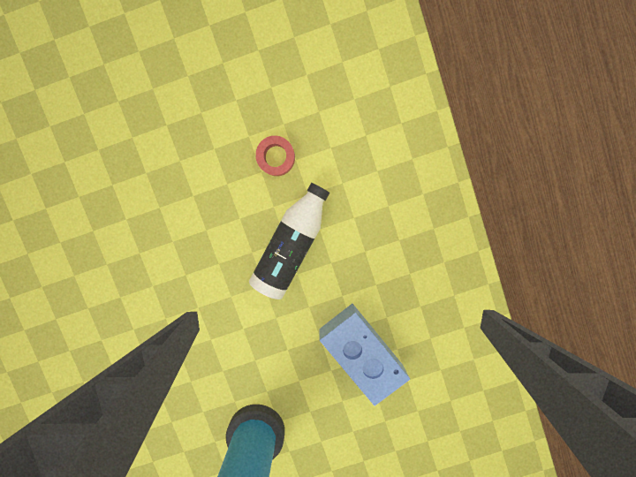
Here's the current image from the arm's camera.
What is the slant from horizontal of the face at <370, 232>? 0°.
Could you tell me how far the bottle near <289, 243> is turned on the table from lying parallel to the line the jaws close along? 61°.
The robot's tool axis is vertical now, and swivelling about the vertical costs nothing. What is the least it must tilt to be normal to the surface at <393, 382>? 0°.
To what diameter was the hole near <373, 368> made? 3.0 centimetres.
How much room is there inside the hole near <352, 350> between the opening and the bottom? 1.0 centimetres.
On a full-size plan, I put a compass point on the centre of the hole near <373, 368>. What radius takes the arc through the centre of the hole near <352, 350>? 4.0 centimetres.
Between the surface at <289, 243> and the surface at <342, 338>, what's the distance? 15.4 centimetres.
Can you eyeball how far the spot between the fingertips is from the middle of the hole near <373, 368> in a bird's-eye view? 19.9 centimetres.
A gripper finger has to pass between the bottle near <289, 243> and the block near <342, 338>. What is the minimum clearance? 7.8 centimetres.
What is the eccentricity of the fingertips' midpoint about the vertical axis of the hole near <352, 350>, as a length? 16.5 centimetres.
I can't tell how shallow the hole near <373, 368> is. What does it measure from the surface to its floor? 0.6 centimetres.
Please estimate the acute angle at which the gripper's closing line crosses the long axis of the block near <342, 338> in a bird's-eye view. 51°.
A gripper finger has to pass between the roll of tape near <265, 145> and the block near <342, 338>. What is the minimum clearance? 21.9 centimetres.
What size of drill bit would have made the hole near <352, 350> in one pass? 2.8 centimetres.
